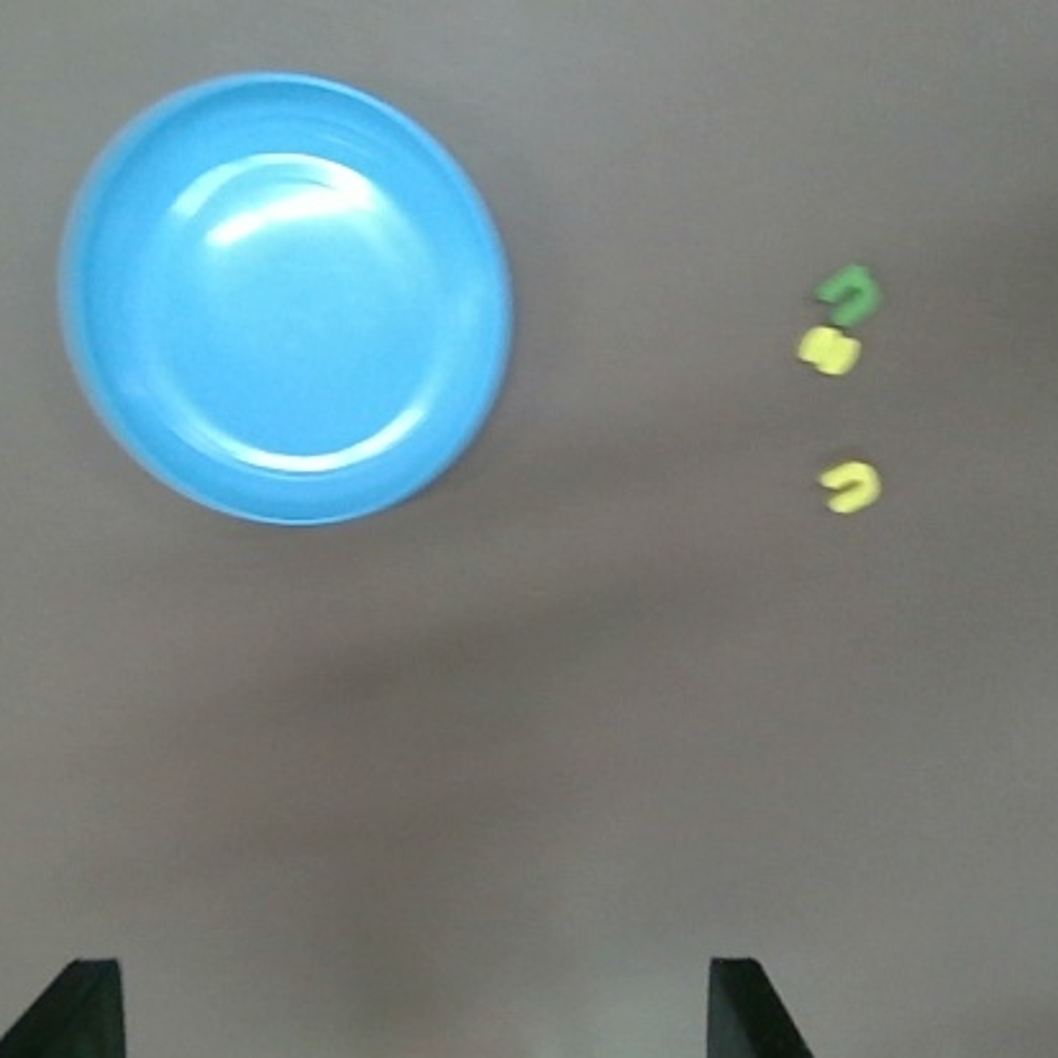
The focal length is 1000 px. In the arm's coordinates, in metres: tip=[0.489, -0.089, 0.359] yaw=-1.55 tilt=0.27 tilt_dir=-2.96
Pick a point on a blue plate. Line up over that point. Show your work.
Blue plate: pixel (288, 298)
Going straight down, the gripper lands at: (427, 490)
Error right in the image ~ -0.061 m
Error up in the image ~ 0.089 m
Image right, in the arm's axes = (cos(yaw), sin(yaw)) = (cos(-1.55), sin(-1.55)) = (0.021, -1.000)
Image up, in the arm's axes = (-sin(yaw), cos(yaw)) = (1.000, 0.021)
Move = error right * image right + error up * image up = -0.061 * (0.021, -1.000) + 0.089 * (1.000, 0.021) = (0.088, 0.063) m
New position = tip + move = (0.489, -0.089) + (0.088, 0.063) = (0.577, -0.026) m
Distance to move = sqrt(0.088**2 + 0.063**2) = 0.108 m
Lined up to begin with (within 0.02 m)? 0.108 >= 0.02, so no
